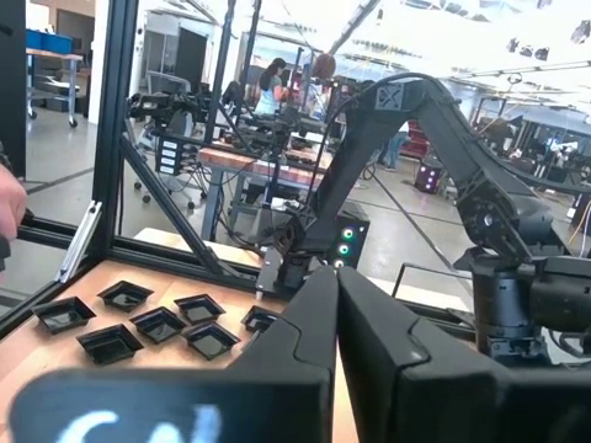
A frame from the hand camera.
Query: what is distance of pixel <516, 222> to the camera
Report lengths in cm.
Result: I'd say 38.7 centimeters.
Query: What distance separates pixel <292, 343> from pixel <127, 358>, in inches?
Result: Roughly 19.9 inches.
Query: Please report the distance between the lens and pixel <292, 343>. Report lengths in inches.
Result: Pixel <292, 343> sits about 2.5 inches away.
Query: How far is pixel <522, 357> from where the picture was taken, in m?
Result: Roughly 0.390 meters from the viewpoint.
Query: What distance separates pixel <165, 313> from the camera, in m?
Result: Approximately 0.588 meters.
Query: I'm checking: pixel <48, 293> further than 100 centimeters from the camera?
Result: No
